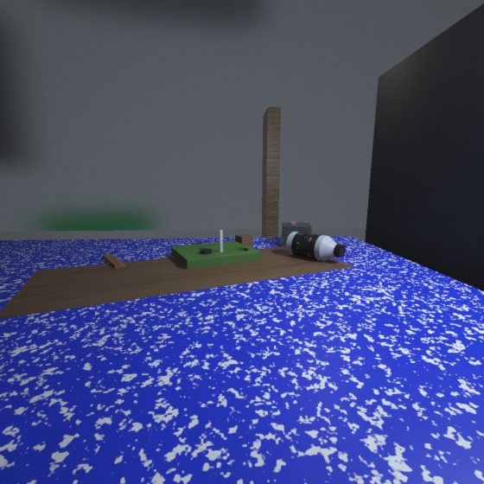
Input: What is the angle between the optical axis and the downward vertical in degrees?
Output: 79
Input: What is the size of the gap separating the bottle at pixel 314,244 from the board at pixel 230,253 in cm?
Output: 7.0
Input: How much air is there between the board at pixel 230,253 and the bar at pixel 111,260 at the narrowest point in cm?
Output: 11.4
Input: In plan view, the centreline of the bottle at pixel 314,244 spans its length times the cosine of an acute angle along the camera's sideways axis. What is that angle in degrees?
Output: 45
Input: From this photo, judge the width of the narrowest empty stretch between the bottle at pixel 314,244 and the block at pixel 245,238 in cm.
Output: 12.3
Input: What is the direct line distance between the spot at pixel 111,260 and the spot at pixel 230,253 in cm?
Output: 26.4
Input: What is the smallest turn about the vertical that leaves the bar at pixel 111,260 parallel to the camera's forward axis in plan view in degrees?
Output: 37
